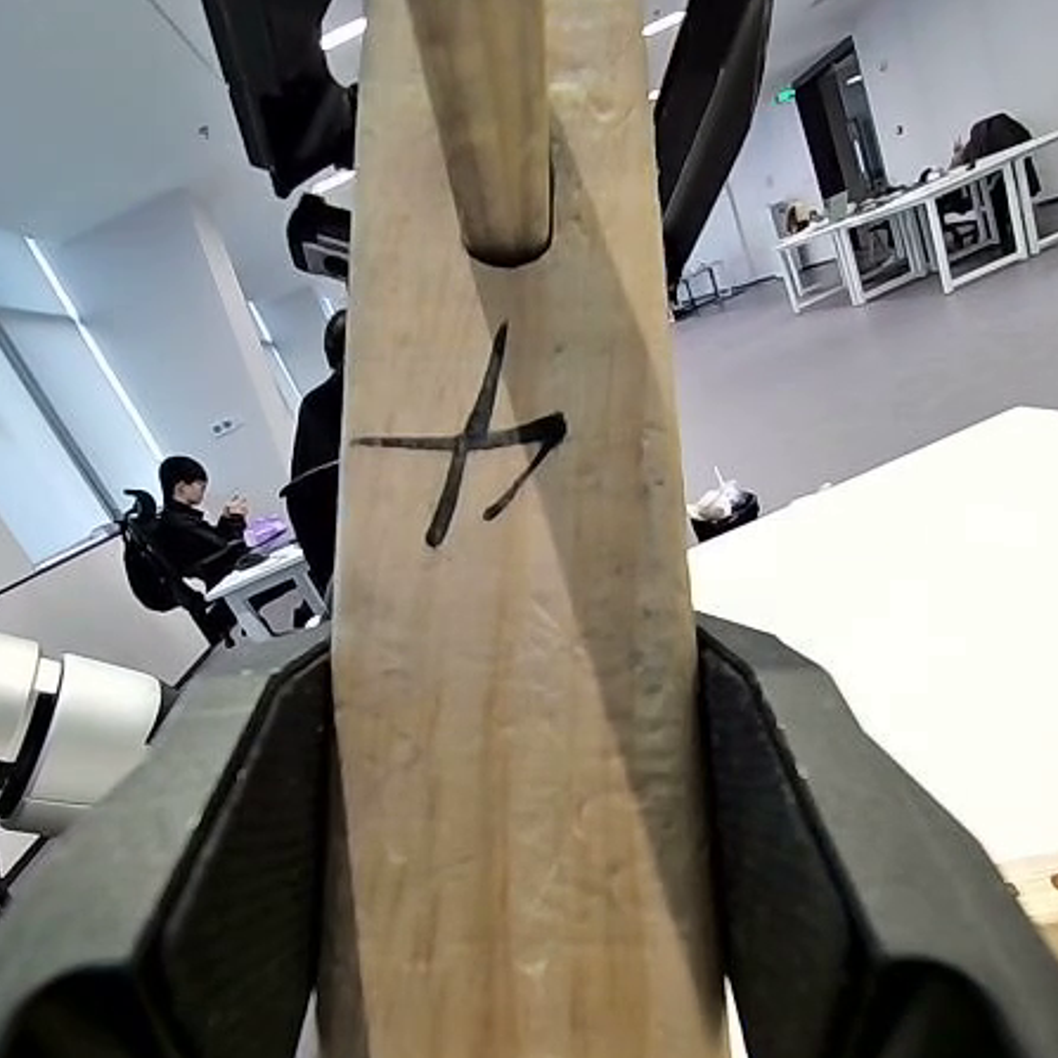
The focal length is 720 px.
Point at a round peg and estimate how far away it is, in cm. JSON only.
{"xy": [486, 114], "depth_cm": 7.8}
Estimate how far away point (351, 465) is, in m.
0.090
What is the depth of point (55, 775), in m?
0.318
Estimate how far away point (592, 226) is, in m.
0.094
